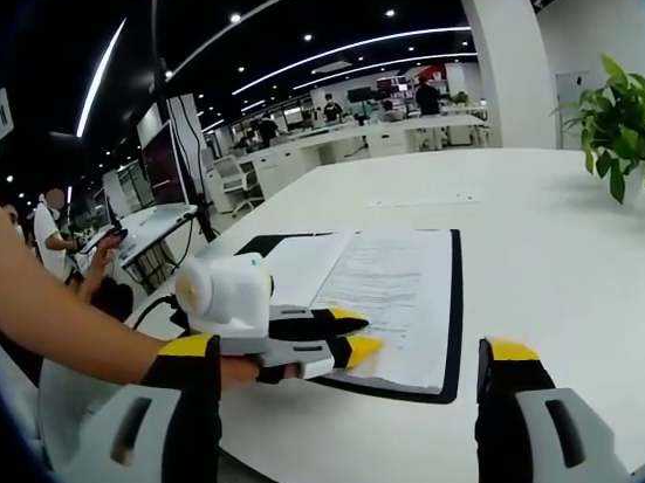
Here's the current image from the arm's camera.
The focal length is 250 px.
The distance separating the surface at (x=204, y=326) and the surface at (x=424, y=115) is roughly 4.65 m.
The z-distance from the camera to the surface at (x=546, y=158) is 0.61 m.
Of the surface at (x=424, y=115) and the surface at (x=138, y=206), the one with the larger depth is the surface at (x=138, y=206).
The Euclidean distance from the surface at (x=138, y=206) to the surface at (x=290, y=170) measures 4.18 m.
